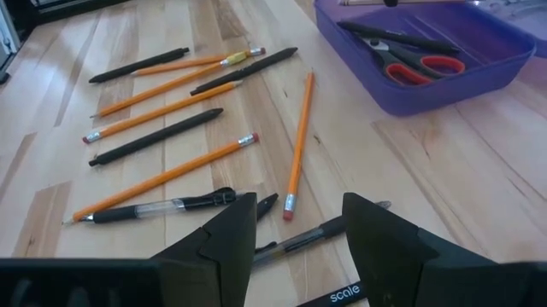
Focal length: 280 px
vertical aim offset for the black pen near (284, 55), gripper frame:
Up by 52 millimetres
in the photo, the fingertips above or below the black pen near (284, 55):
Below
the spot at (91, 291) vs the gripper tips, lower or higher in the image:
Lower
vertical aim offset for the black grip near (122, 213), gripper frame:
Down by 69 millimetres
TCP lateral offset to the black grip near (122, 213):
Left by 136 millimetres
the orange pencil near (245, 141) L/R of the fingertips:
Left
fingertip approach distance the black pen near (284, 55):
272 millimetres
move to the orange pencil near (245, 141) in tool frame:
Left by 38 millimetres / down by 24 millimetres / forward by 155 millimetres
